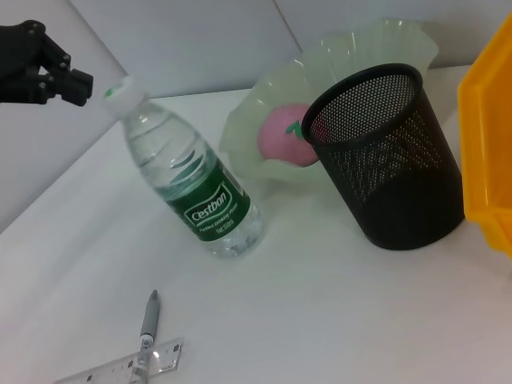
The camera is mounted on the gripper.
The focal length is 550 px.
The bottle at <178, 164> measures 0.059 m across.
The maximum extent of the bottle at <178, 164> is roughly 0.181 m.
